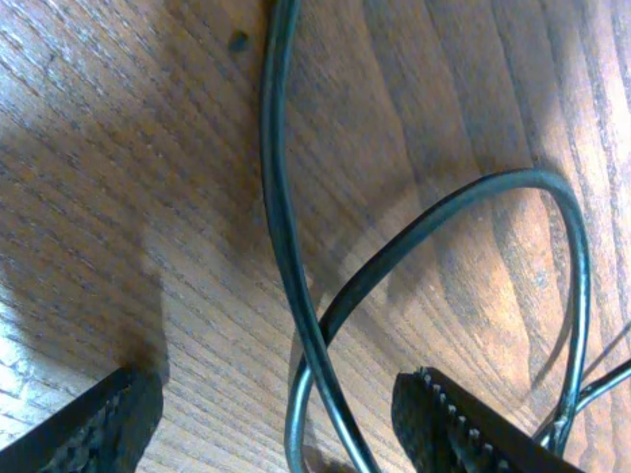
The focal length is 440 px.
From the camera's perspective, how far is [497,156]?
0.111 metres

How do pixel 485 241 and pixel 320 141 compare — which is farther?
pixel 485 241

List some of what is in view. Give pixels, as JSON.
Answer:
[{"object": "looped black cable", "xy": [303, 330]}]

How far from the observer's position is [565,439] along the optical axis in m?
0.199

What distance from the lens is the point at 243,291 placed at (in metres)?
0.096

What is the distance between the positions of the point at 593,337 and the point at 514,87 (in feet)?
0.387

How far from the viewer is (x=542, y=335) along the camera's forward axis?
159mm

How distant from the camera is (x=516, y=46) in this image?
9.9 centimetres

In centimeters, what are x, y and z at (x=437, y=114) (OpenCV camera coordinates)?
(2.6, -2.7, 9.8)

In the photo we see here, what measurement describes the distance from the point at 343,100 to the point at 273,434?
0.090 m

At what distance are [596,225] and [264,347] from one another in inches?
4.32

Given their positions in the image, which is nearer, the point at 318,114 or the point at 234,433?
the point at 318,114

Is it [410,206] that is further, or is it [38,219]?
[410,206]

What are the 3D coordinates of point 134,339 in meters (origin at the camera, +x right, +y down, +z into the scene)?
(-0.038, 0.022, 0.089)

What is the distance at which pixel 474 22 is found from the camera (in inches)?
3.63

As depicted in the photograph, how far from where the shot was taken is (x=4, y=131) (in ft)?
0.207

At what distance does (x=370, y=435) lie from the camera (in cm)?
14.1

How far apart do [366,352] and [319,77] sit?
2.93 inches
